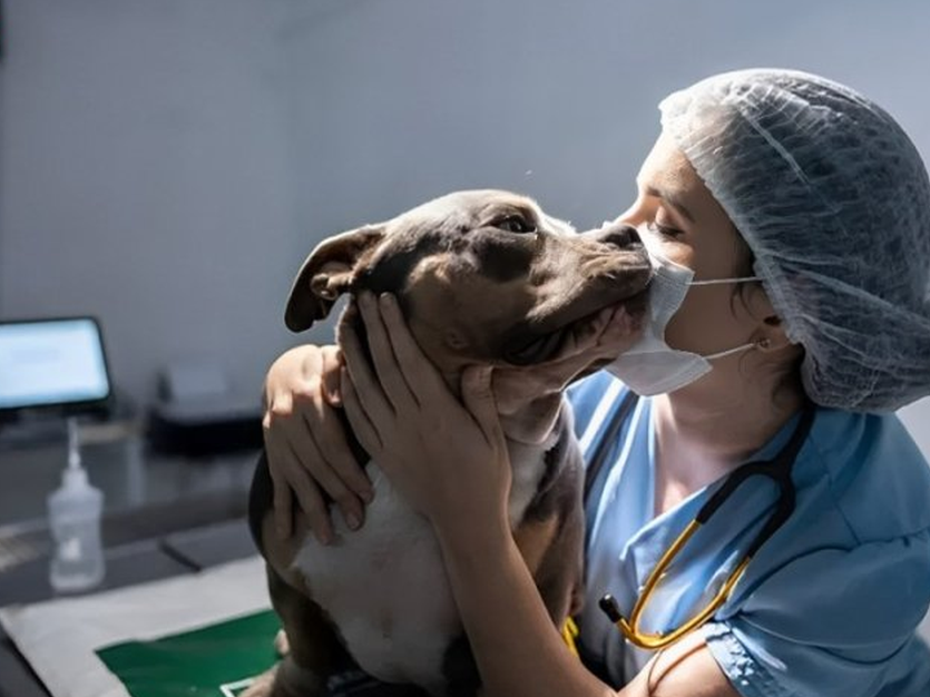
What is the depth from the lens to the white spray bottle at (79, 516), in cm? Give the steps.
Edge pixels: (73, 417), (76, 593)
Physical span parallel to the image plane ~ 27.0 cm
Apparent span = sqrt((76 - 73)**2 + (593 - 417)**2) = 176 px
Focal length ~ 880 px
Distance from the camera = focal length * physical span / apparent span = 880 * 27.0 / 176 = 135.0 cm
